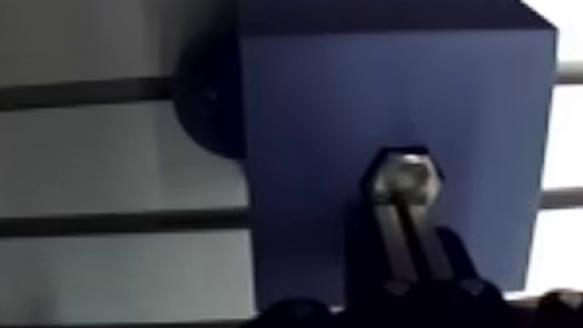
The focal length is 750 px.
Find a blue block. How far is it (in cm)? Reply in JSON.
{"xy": [400, 57], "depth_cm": 16.5}
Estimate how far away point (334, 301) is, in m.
0.19
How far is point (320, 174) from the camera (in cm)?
17.7
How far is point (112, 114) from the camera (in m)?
0.24
